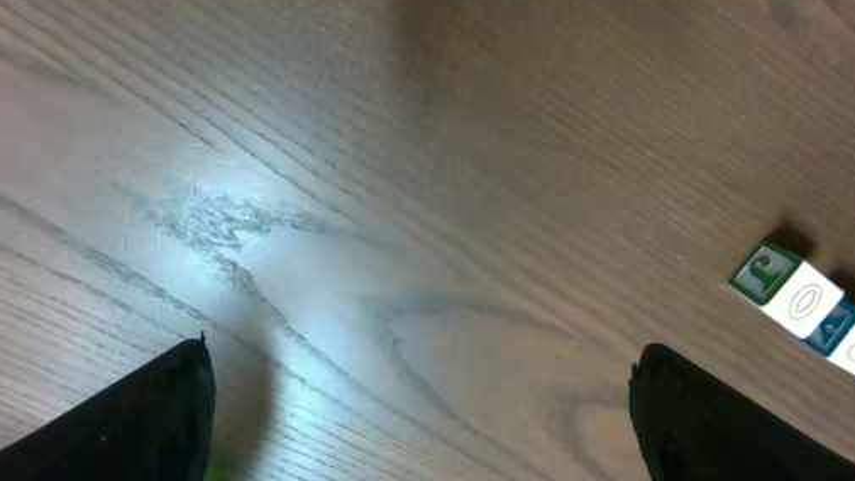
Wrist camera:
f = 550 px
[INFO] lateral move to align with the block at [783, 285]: 170 mm to the right
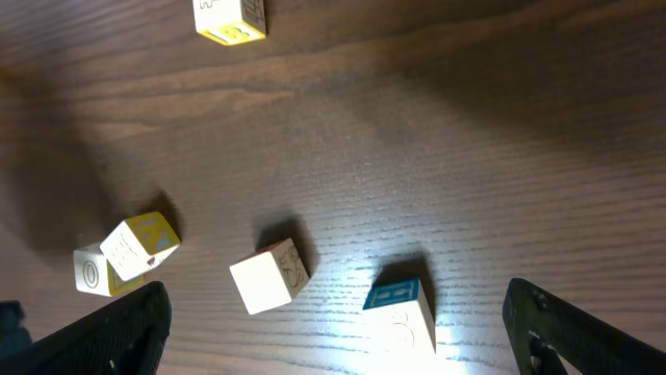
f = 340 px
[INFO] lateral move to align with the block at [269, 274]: 34 mm to the left
